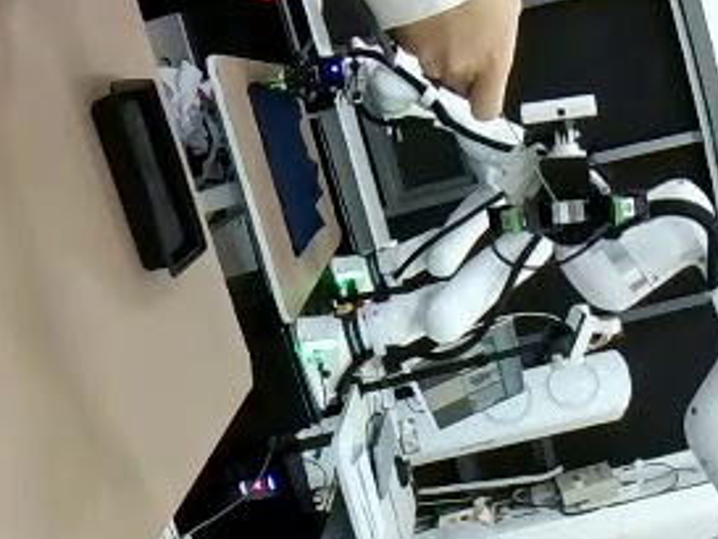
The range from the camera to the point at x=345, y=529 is 218 cm.
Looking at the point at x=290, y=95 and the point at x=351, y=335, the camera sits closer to the point at x=351, y=335.
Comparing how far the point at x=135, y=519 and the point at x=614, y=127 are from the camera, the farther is the point at x=614, y=127.
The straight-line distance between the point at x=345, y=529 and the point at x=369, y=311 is 52 cm.
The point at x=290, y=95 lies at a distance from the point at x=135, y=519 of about 205 cm.
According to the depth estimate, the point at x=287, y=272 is 211 cm from the camera.
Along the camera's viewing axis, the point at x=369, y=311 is 215 cm out.
